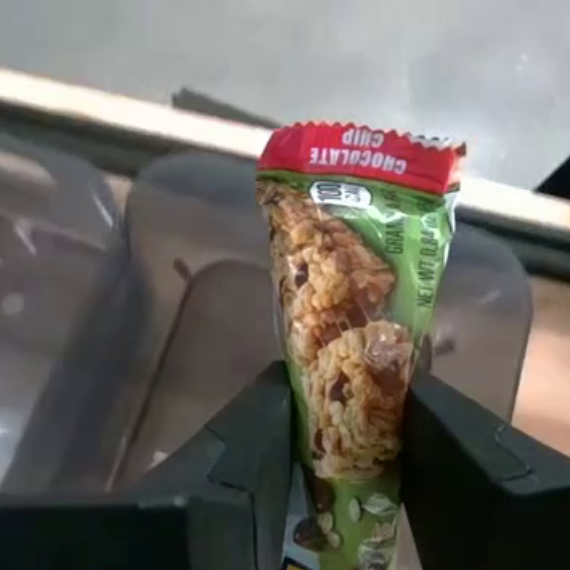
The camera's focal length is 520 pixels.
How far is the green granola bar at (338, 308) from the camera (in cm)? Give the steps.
True size ≈ 7.8 cm
Endpoints: (303, 546), (365, 127)
Size in pixels = √((365 - 303)² + (546 - 127)²) = 424 px
Depth = focal length × true size / size in pixels = 520 × 7.8 / 424 = 9.6 cm
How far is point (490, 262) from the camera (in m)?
0.171
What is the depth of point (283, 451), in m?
0.082
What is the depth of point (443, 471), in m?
0.073
